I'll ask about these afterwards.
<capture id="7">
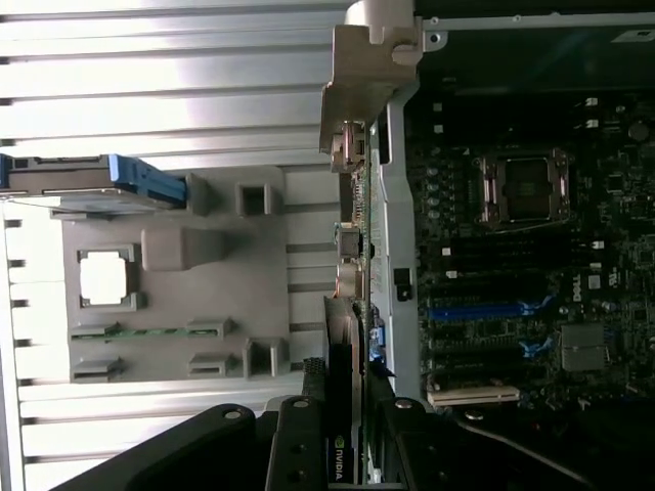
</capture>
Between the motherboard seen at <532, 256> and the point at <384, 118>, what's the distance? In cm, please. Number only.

23.4

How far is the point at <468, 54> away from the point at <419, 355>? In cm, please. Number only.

21.1

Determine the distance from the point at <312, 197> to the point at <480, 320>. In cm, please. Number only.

20.6

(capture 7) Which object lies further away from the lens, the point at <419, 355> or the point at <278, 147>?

point at <278, 147>

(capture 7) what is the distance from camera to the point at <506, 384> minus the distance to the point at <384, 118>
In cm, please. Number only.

14.3

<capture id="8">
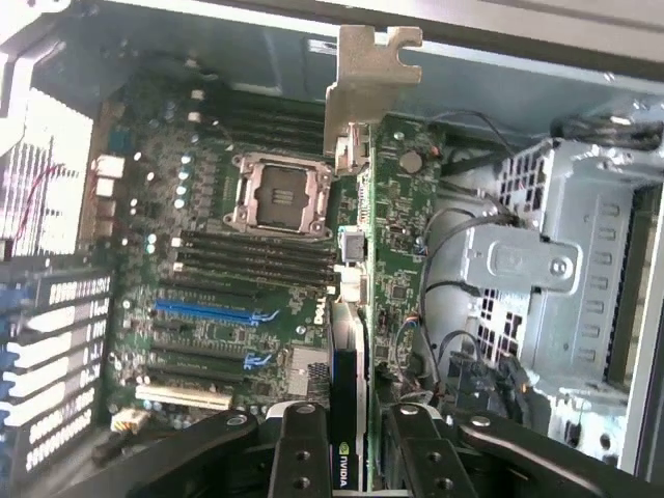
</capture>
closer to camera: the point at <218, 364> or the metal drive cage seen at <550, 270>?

metal drive cage seen at <550, 270>

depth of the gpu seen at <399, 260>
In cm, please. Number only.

38.9

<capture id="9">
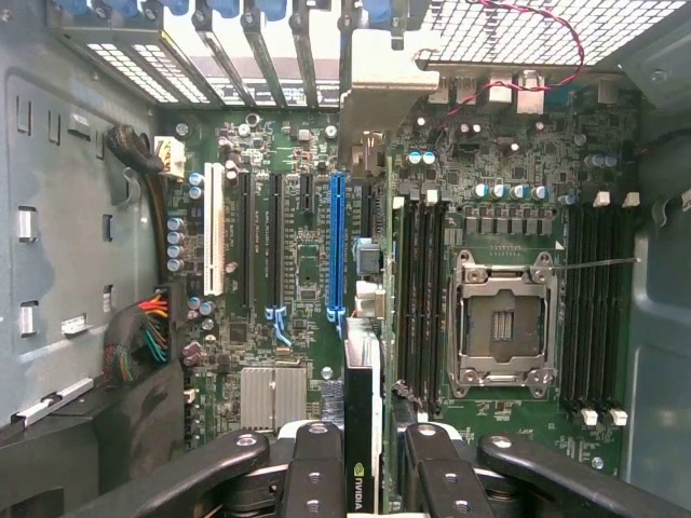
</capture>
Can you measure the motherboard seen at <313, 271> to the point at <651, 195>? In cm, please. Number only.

23.1

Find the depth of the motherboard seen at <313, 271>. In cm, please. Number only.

29.2

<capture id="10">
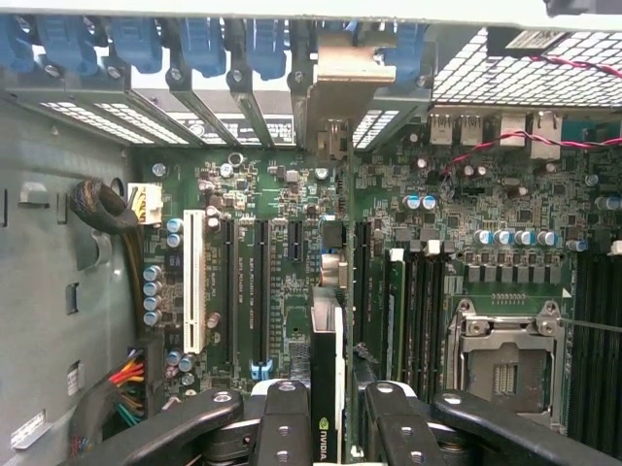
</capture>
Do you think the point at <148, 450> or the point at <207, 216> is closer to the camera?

point at <148, 450>

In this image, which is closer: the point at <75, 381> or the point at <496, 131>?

point at <75, 381>

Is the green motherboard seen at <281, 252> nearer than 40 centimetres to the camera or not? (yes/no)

yes

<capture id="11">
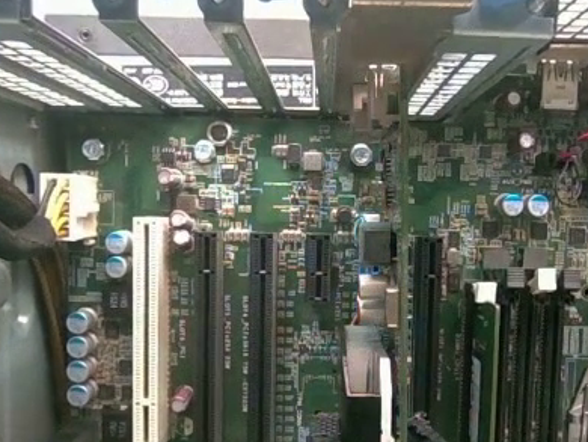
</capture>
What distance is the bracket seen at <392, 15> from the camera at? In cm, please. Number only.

11.3

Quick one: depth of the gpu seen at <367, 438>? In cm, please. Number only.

12.1

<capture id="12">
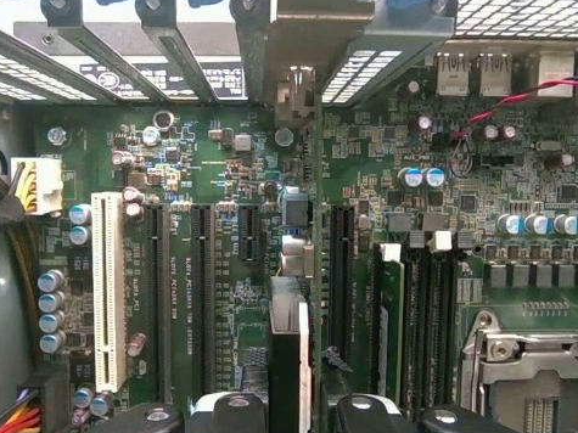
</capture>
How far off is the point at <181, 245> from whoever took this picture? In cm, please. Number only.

21.3

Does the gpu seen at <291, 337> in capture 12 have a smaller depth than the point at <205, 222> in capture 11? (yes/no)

yes

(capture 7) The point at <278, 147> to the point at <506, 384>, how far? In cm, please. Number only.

32.6

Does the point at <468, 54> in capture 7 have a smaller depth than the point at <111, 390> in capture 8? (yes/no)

yes

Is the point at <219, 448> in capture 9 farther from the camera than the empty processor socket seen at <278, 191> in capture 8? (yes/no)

no

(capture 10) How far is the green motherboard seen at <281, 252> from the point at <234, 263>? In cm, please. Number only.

3.0

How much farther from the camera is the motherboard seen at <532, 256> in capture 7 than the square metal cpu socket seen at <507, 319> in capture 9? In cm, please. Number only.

9.8

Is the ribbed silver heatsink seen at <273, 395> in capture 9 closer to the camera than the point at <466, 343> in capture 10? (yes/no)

no

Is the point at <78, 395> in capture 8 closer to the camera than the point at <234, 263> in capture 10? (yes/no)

no

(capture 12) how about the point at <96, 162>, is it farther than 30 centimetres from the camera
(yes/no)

no

